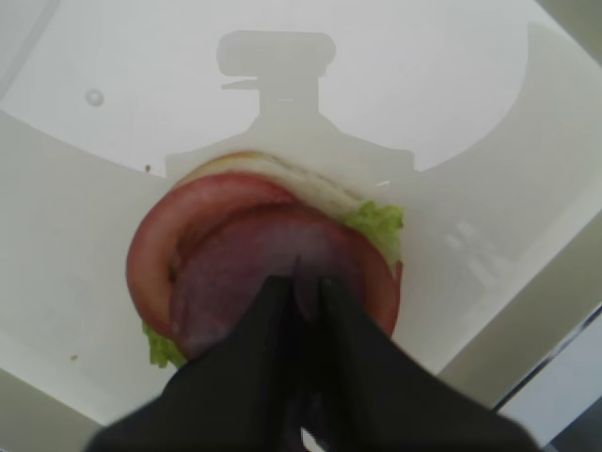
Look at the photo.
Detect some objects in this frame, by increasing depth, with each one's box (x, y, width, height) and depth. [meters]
1. green lettuce leaf: [143, 202, 261, 166]; 0.153 m
2. bread slice: [174, 151, 189, 67]; 0.157 m
3. white tray: [0, 0, 602, 423]; 0.164 m

